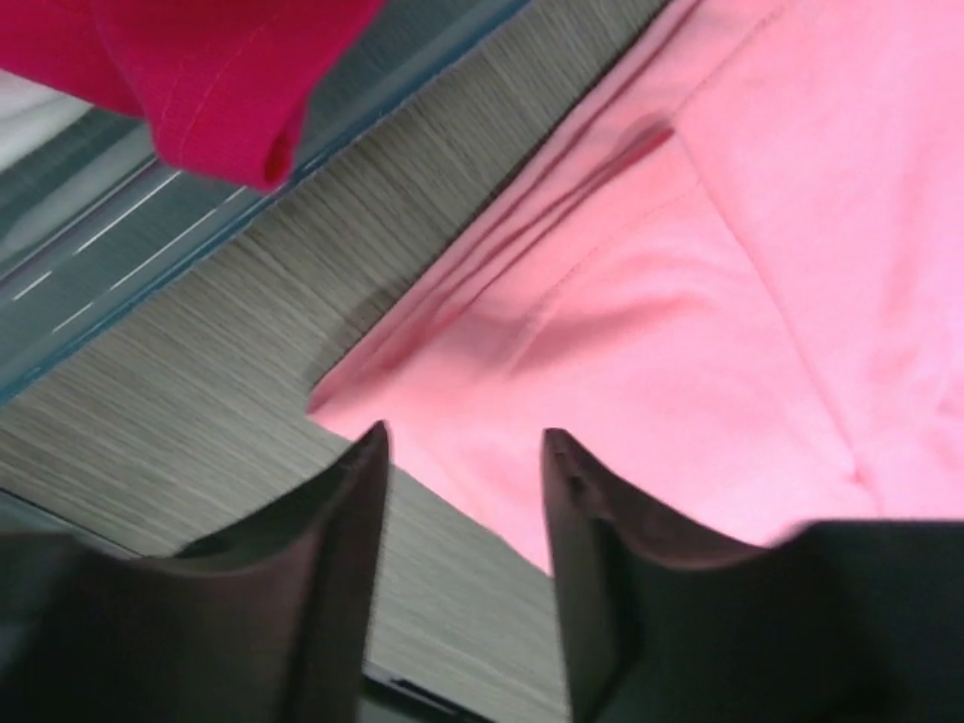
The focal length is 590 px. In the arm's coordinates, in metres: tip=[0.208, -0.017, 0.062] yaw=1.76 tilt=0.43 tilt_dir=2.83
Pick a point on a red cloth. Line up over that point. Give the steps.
Red cloth: at (219, 74)
Spot straight below the gripper: (436, 343)
Gap right in the image ≈ -0.040 m
Gap up in the image ≈ 0.085 m
Image right, in the arm's axes = (cos(yaw), sin(yaw)) = (cos(1.76), sin(1.76)) = (-0.188, 0.982)
Image up, in the arm's axes = (-sin(yaw), cos(yaw)) = (-0.982, -0.188)
Move = gap right × image right + gap up × image up = -0.040 × (-0.188, 0.982) + 0.085 × (-0.982, -0.188) = (-0.076, -0.055) m
New position = tip + move = (0.208, -0.017) + (-0.076, -0.055) = (0.132, -0.072) m
Length of the move = √((-0.076)² + (-0.055)²) = 0.094 m
Lined up before moving (within 0.02 m)? 0.094 ≥ 0.02, so no
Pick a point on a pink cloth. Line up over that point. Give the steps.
Pink cloth: at (711, 286)
Spot straight below the gripper: (436, 343)
Gap right in the image ≈ 0.096 m
Gap up in the image ≈ 0.014 m
Image right, in the arm's axes = (cos(yaw), sin(yaw)) = (cos(1.76), sin(1.76)) = (-0.188, 0.982)
Image up, in the arm's axes = (-sin(yaw), cos(yaw)) = (-0.982, -0.188)
Move = gap right × image right + gap up × image up = 0.096 × (-0.188, 0.982) + 0.014 × (-0.982, -0.188) = (-0.032, 0.092) m
New position = tip + move = (0.208, -0.017) + (-0.032, 0.092) = (0.176, 0.075) m
Length of the move = √((-0.032)² + 0.092²) = 0.097 m
Lined up before moving (within 0.02 m)? 0.097 ≥ 0.02, so no
